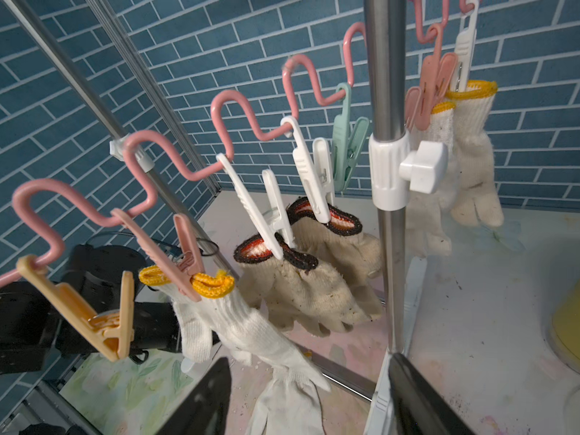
| which nearer the spot at <203, 286> vs the spot at <216, 33> | the spot at <203, 286> |
| the spot at <321, 356> z-depth | 46.7 cm |
| dist the spot at <321, 356> to the spot at <324, 62> | 58.2 cm |
| the spot at <100, 333>-to-spot at <483, 37> depth gap | 22.6 cm |
